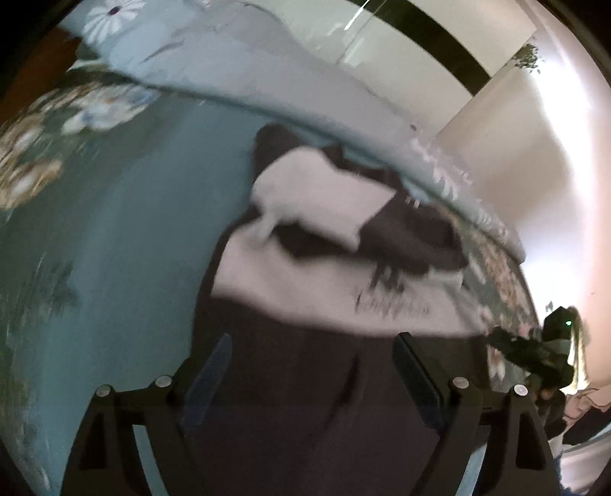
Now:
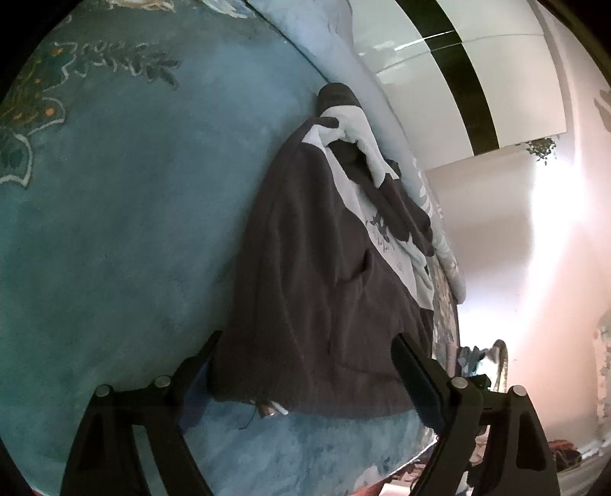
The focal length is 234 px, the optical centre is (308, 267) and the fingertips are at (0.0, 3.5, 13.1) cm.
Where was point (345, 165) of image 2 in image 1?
[302, 248]
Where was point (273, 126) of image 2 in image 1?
[190, 264]
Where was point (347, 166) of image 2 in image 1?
[306, 246]
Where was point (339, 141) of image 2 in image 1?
[277, 228]
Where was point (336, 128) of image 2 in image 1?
[262, 219]
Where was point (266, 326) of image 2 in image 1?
out of view
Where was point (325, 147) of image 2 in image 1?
[260, 253]
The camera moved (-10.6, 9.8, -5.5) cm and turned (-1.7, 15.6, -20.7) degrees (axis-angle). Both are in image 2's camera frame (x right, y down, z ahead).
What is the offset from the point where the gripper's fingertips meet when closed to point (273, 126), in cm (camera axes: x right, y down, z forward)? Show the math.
In image 1: (190, 264)
Lens distortion: large, but it mostly cancels out here
With the camera's turn undone = (190, 264) rotated by (1.7, -15.6, 20.7) degrees = (108, 193)
Parallax in x = 108 - 273 = -165 px
Pixels from centre = 108 - 308 = -200 px
Depth = (focal length * move right - pixels from centre * move ahead) / parallax = (234 * (-10.6) - (-200) * (-5.5)) / (-165) = (-2480.4 - 1100) / (-165) = -3580.4 / (-165) = 21.7 cm
Right of the camera: about -3.8 cm
Down from the camera: about -15.2 cm
From the fingertips = (right, down, depth) - fingertips = (-3.8, -15.2, 21.7) - (0.0, 3.5, 13.1) = (-3.8, -18.7, 8.6) cm
Between the fingers? no
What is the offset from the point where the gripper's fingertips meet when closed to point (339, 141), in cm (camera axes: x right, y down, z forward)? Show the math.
In image 1: (277, 228)
Lens distortion: large, but it mostly cancels out here
With the camera's turn undone = (277, 228) rotated by (1.7, -15.6, 20.7) degrees = (228, 197)
Parallax in x = 228 - 339 = -111 px
Pixels from centre = 228 - 308 = -80 px
Depth = (focal length * move right - pixels from centre * move ahead) / parallax = (234 * (-10.6) - (-80) * (-5.5)) / (-111) = (-2480.4 - 440) / (-111) = -2920.4 / (-111) = 26.3 cm
Right of the camera: about 3.9 cm
Down from the camera: about -15.9 cm
From the fingertips = (right, down, depth) - fingertips = (3.9, -15.9, 26.3) - (0.0, 3.5, 13.1) = (3.9, -19.4, 13.2) cm
Between the fingers? no
